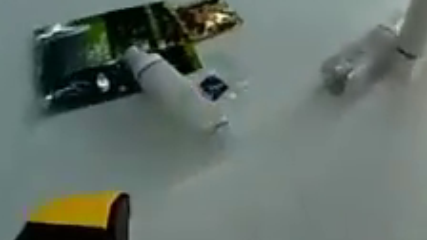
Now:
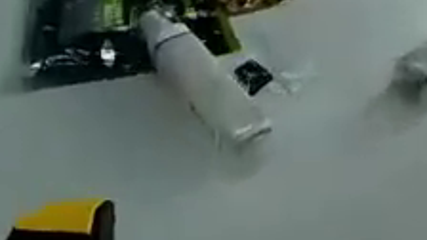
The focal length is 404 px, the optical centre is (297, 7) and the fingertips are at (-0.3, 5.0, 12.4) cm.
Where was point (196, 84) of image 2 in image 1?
[172, 98]
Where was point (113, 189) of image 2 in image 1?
[121, 188]
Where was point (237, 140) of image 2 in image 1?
[203, 134]
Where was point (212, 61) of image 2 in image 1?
[182, 79]
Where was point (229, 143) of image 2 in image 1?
[200, 140]
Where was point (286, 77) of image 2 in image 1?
[238, 85]
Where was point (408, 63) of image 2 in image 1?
[333, 64]
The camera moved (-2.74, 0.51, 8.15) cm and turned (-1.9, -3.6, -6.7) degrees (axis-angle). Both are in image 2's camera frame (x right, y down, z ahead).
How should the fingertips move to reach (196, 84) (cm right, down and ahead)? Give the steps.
In image 1: (172, 98)
Lens distortion: too large to triangulate
Estimated depth ≈ 22.2 cm
Right of the camera ≈ -5.8 cm
Down from the camera ≈ 4.4 cm
From the fingertips = (right, down, depth) − fingertips = (-5.8, 4.4, 22.2) − (-0.3, 5.0, 12.4) = (-5.5, -0.6, 9.8) cm
If I closed now, would that point be between the fingertips? no
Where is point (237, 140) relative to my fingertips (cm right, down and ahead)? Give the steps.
In image 1: (203, 134)
Lens distortion: too large to triangulate
Estimated depth ≈ 20.3 cm
Right of the camera ≈ -3.2 cm
Down from the camera ≈ 7.0 cm
From the fingertips = (right, down, depth) − fingertips = (-3.2, 7.0, 20.3) − (-0.3, 5.0, 12.4) = (-2.9, 2.0, 7.9) cm
If I closed now, would that point be between the fingertips? no
